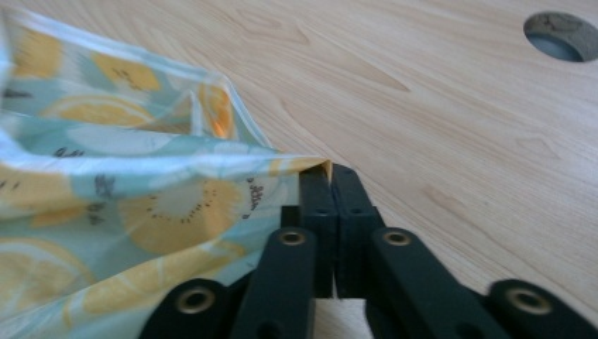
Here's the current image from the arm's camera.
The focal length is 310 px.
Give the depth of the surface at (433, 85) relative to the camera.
roughly 182mm

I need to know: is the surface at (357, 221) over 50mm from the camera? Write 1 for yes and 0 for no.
1

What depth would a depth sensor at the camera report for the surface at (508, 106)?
roughly 174mm

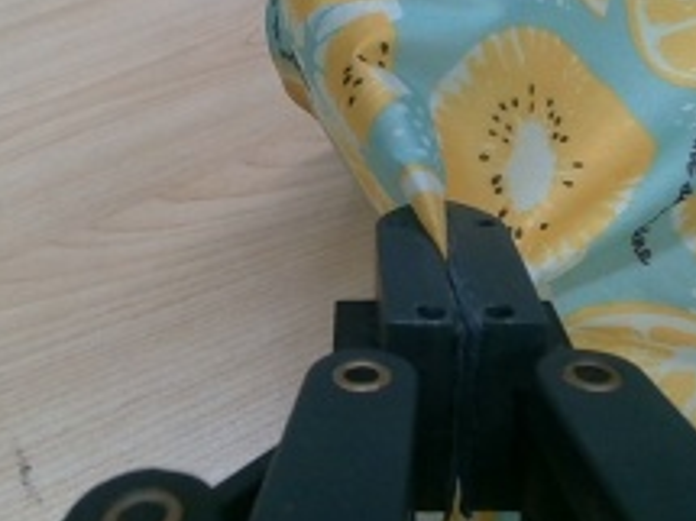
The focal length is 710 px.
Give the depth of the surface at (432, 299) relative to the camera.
roughly 86mm

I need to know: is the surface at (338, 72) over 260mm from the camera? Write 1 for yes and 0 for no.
0

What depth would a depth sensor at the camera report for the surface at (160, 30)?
roughly 267mm

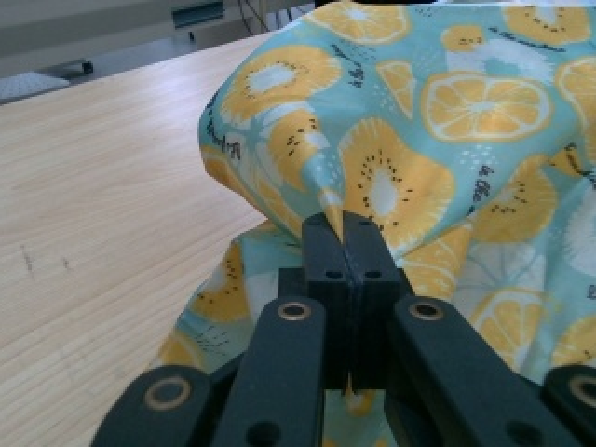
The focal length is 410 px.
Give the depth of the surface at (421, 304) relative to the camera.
roughly 73mm

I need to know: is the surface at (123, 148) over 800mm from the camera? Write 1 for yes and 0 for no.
0

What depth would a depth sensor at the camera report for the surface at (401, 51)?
roughly 172mm

